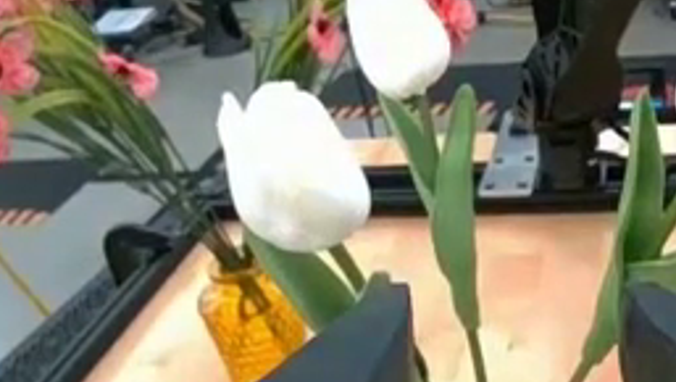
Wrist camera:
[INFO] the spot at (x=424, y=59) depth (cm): 32.6
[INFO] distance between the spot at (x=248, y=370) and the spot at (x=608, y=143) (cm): 40.2
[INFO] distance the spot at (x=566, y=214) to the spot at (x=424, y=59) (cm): 50.6
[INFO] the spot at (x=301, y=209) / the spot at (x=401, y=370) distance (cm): 13.2
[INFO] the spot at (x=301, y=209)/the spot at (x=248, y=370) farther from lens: spot at (x=248, y=370)
